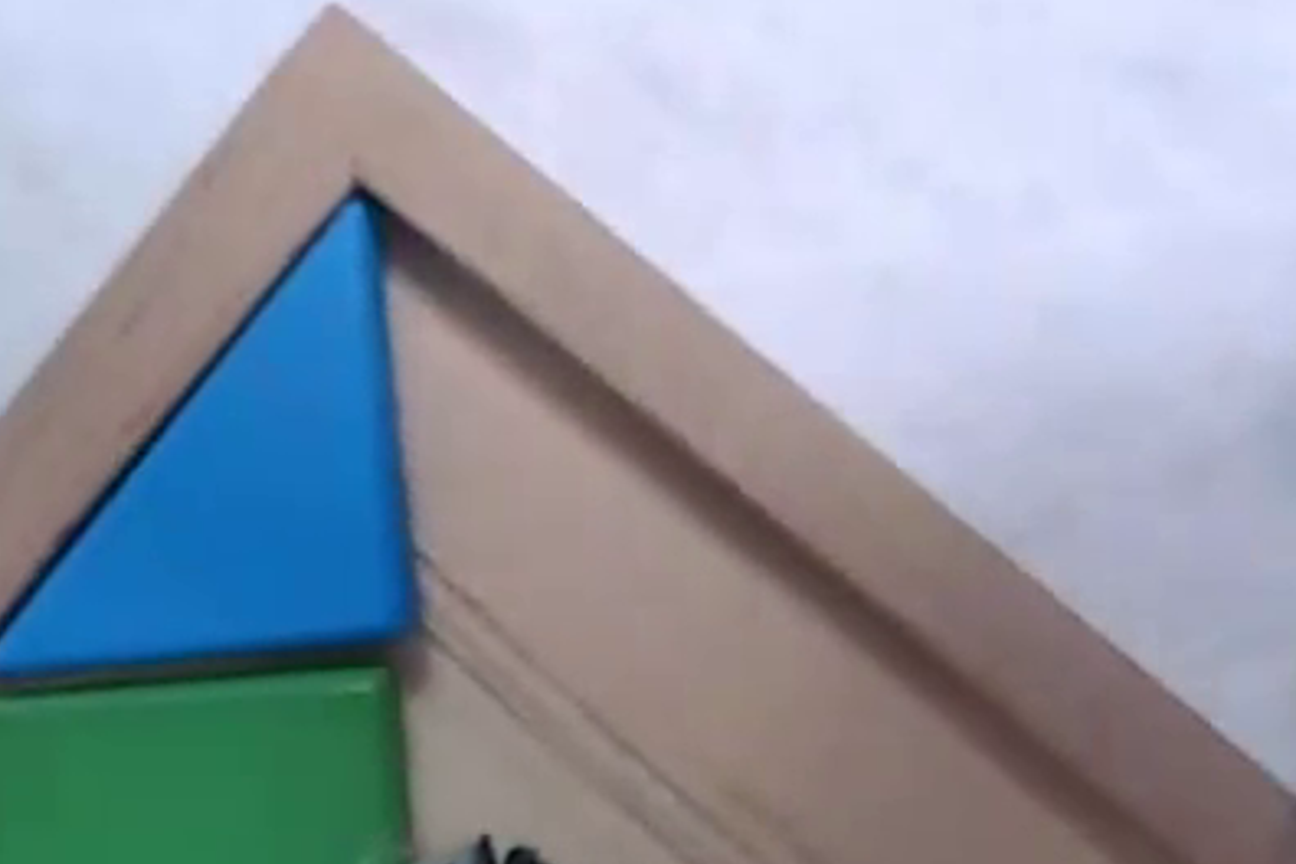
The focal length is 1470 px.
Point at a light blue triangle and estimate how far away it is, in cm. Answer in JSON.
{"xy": [243, 489], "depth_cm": 12.6}
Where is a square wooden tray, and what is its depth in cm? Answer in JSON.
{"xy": [846, 558], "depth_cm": 12.7}
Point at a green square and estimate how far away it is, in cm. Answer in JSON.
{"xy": [175, 849], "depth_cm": 12.8}
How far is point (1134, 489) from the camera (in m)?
0.130
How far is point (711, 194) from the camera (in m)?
0.128
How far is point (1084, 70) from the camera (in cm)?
12.7
